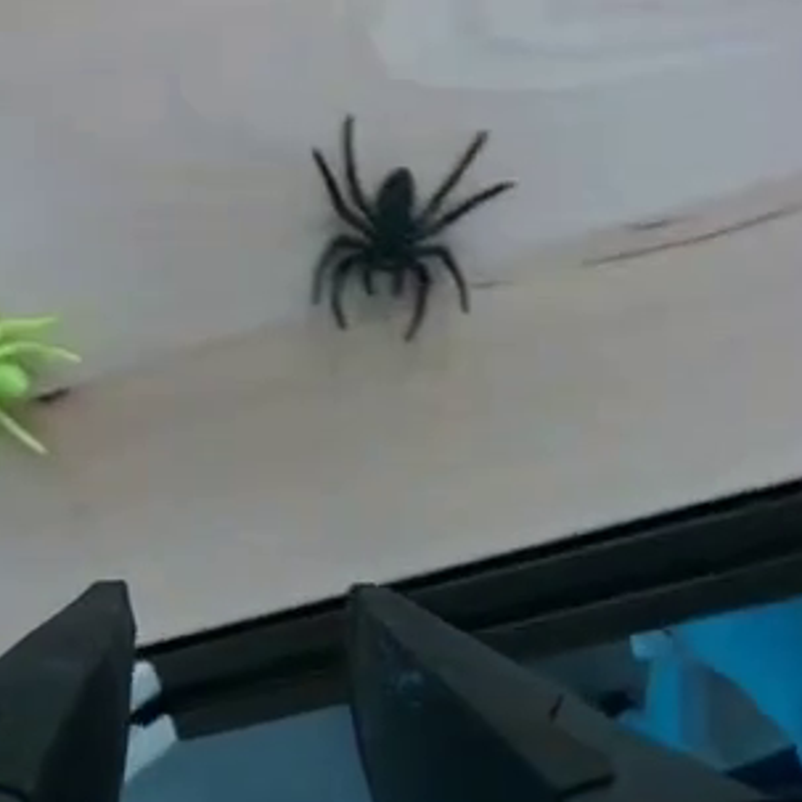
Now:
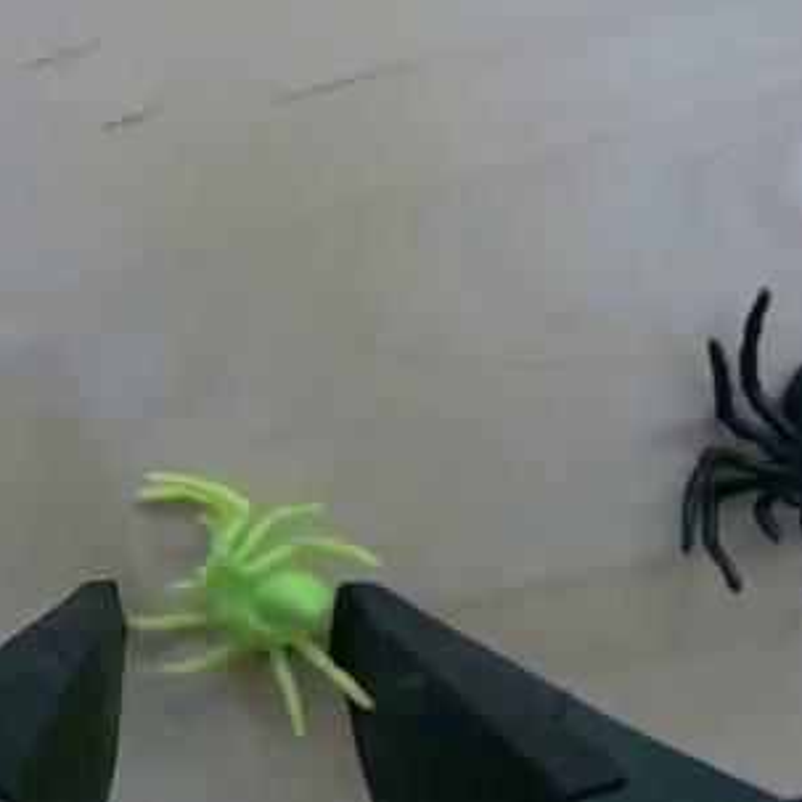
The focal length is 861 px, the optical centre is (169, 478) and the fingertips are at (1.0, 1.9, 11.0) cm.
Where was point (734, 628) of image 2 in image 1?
[357, 368]
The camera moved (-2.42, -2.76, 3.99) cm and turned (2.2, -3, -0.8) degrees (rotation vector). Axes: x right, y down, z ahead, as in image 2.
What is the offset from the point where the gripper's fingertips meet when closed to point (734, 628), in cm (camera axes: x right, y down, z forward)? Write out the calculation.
Match in image 1: (357, 368)
Lens distortion: small
Corrected for the turn = (357, 368) rotated by (-2.2, 3, 0.8) degrees = (405, 403)
Parallax in x = 405 - 734 = -329 px
Pixels from centre = 405 - 169 = 236 px
Depth = (focal length · move right - pixels from centre · move ahead) / parallax = (861 · (-2.42) - 236 · 3.99) / (-329) = (-2083.62 - 941.64) / (-329) = -3025.26 / (-329) = 9.2 cm
Right of the camera = (x - centre x) · depth / focal length = (734 - 169) · 9.2 / 861 = 6.0 cm
Down from the camera = (y - centre y) · depth / focal length = (628 - 478) · 9.2 / 861 = 1.6 cm
From the fingertips = (right, down, depth) - fingertips = (6.0, 1.6, 9.2) - (1.0, 1.9, 11.0) = (5.0, -0.3, -1.8) cm
Between the fingers? no
